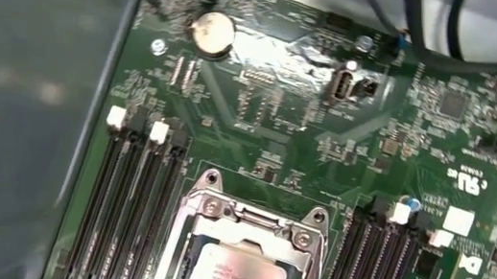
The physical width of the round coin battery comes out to 21 millimeters.
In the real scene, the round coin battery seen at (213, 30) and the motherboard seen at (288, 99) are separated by 49 millimeters, point to point.
